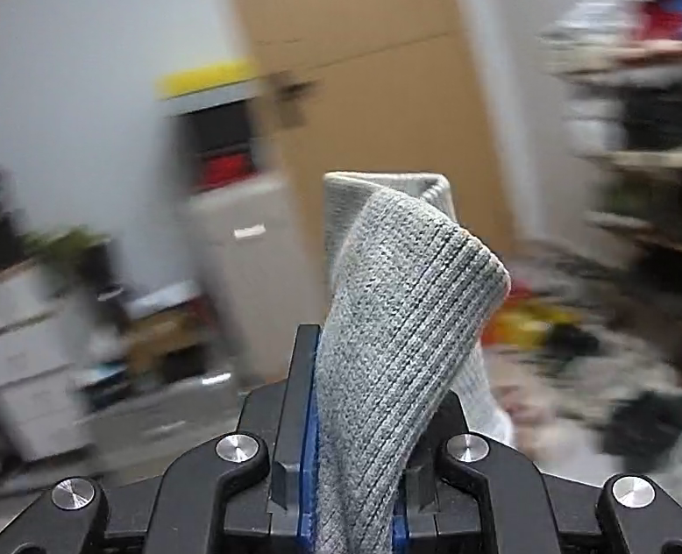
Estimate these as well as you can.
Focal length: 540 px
Camera-to-point at <268, 410> range (centimetres)? A rough figure will do. Reply in plain English.
=> Roughly 11 cm from the viewpoint.
For this image, determine the depth of the point at <344, 17>. Report lengths in centimetres. A rough figure will do. Reply in plain English.
=> Somewhere near 170 cm.
i need the depth for the point at <3, 64>
Report lengths in centimetres. A rough figure will do. Reply in plain English.
=> It's 145 cm away.
How far does the point at <132, 387> lie from the point of view of this shot (centimetres)? A rough figure will do. Reply in plain English.
=> Looks like 133 cm.
is the point at <121, 436> closer than 180 cm to the camera
Write 1 for yes and 0 for no.
=> 1
The point at <132, 387> is how far from the point at <344, 17> (centimetres)? A rough figure will do. Reply in plain English.
=> It's about 135 cm.
Determine whether the point at <101, 282> is positioned at a distance of less than 90 cm from the camera. Write 1 for yes and 0 for no.
=> 0
